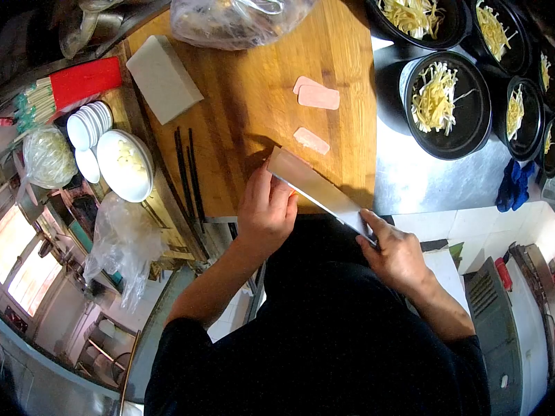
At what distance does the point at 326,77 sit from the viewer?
27.8 cm

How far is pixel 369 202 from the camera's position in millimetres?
395

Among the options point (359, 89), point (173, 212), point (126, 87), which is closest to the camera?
point (359, 89)

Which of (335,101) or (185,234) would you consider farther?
(185,234)

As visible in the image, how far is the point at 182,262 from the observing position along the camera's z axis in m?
0.659

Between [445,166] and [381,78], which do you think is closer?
[381,78]

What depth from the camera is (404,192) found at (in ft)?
1.310

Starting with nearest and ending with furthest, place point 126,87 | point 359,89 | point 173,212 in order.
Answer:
point 359,89 → point 126,87 → point 173,212

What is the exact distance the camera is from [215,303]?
1.162 feet

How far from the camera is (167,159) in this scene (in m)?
0.415

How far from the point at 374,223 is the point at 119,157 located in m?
0.532

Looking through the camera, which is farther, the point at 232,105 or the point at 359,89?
the point at 232,105

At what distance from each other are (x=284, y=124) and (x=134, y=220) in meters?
0.446

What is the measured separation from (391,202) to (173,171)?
0.485 metres

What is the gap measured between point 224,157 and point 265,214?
15.6 centimetres

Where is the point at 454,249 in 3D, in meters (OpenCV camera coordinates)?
(1.525, 0.366, 1.340)

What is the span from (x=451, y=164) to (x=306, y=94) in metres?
0.337

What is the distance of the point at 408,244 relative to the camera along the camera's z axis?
0.262 metres

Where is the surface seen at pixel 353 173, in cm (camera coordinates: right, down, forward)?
(13.9, -6.3, 37.2)

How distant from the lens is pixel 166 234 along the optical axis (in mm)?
561

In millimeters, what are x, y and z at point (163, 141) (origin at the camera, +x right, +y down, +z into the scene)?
(-243, -139, 390)

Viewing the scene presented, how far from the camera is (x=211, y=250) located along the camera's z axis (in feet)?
2.079

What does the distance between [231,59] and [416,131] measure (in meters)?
0.308
